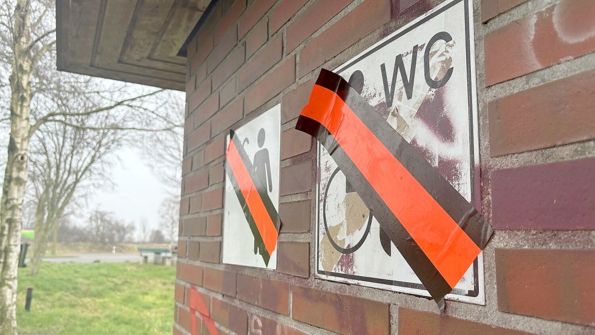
<question>Given the red brick seen at (445,325) and the sign with pictogram seen at (253,192), return the one closer to the camera.</question>
<answer>red brick</answer>
<question>Using depth, how far is the orange tape strip seen at (396,186) from the red brick seen at (445,325) (inches)? Leave out the unit.</question>
<answer>8.1</answer>
<question>The surface at (344,61) from the sign with pictogram seen at (253,192), distance (inches)? Leave out the unit.</question>
<answer>16.5</answer>
<question>Tell me which of the surface at (468,60) and the surface at (590,174) sits nearer to the lens.</question>
<answer>surface at (590,174)</answer>
<question>In this image, which is closer: the surface at (344,61) or the surface at (498,69)?</question>
<answer>surface at (498,69)</answer>
<question>How far is the orange tape strip seen at (396,186) from where the picture was taken (inches)? Leave out the unit.</question>
<answer>32.8</answer>
